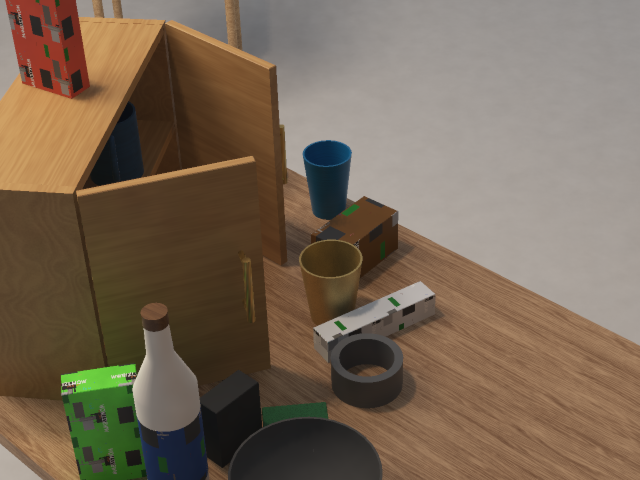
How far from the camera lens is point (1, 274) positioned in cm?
151.3

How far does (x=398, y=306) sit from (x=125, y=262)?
1.407 ft

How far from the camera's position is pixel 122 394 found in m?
1.431

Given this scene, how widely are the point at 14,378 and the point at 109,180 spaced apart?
31.3 cm

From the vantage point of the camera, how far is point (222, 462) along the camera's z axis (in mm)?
1524

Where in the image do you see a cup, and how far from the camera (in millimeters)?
[330,290], 1684 millimeters

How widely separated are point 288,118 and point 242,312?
210.4 centimetres

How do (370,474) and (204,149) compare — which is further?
(204,149)

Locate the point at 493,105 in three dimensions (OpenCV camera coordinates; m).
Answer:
(0.538, -0.417, 3.677)

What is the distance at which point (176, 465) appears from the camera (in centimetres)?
141.4

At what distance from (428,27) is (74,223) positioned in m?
2.841

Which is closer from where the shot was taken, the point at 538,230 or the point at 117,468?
the point at 117,468

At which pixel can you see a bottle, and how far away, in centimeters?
[168, 406], 135.7 centimeters

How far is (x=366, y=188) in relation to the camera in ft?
10.935

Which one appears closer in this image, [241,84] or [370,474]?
[370,474]

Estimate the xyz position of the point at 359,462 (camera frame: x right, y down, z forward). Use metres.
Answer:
(0.050, 0.279, 1.487)

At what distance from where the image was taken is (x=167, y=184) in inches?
56.86

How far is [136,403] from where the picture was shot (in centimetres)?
137.6

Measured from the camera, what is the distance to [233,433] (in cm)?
151.7
